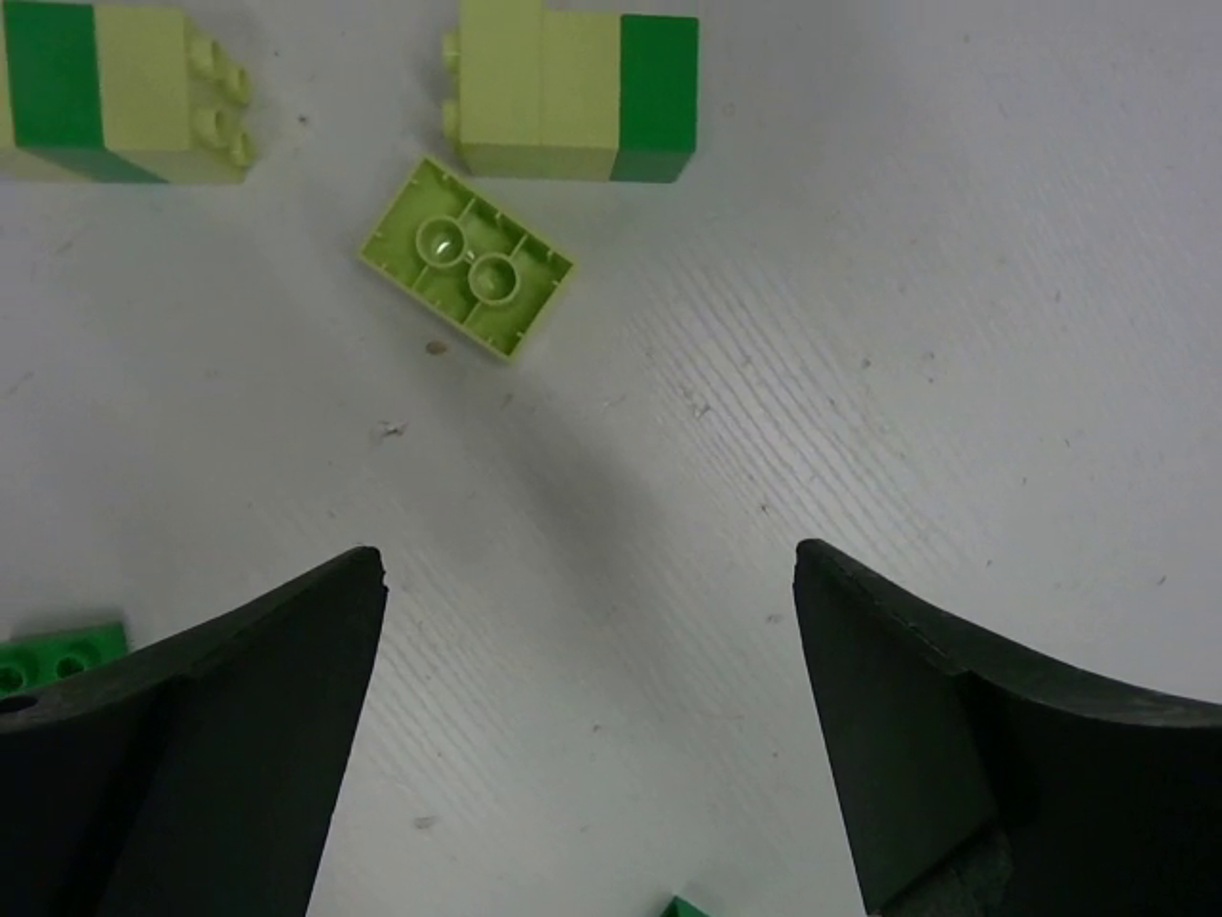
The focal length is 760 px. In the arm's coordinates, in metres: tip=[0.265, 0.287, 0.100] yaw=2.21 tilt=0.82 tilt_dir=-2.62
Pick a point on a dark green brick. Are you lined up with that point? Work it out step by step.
Dark green brick: at (659, 46)
Spot straight below the gripper: (569, 513)
Gap right in the image ≈ 0.022 m
Gap up in the image ≈ 0.117 m
Image right, in the arm's axes = (cos(yaw), sin(yaw)) = (cos(2.21), sin(2.21)) = (-0.597, 0.803)
Image up, in the arm's axes = (-sin(yaw), cos(yaw)) = (-0.803, -0.597)
Move = gap right * image right + gap up * image up = 0.022 * (-0.597, 0.803) + 0.117 * (-0.803, -0.597) = (-0.107, -0.052) m
New position = tip + move = (0.265, 0.287) + (-0.107, -0.052) = (0.158, 0.235) m
Length of the move = sqrt((-0.107)^2 + (-0.052)^2) = 0.119 m
Lined up (within 0.02 m)? 0.119 >= 0.02, so no
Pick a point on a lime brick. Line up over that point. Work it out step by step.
Lime brick: at (443, 243)
Spot straight below the gripper: (569, 513)
Gap right in the image ≈ -0.032 m
Gap up in the image ≈ 0.074 m
Image right, in the arm's axes = (cos(yaw), sin(yaw)) = (cos(2.21), sin(2.21)) = (-0.597, 0.803)
Image up, in the arm's axes = (-sin(yaw), cos(yaw)) = (-0.803, -0.597)
Move = gap right * image right + gap up * image up = -0.032 * (-0.597, 0.803) + 0.074 * (-0.803, -0.597) = (-0.040, -0.070) m
New position = tip + move = (0.265, 0.287) + (-0.040, -0.070) = (0.225, 0.217) m
Length of the move = sqrt((-0.040)^2 + (-0.070)^2) = 0.081 m
Lined up to begin with (within 0.02 m)? 0.081 >= 0.02, so no
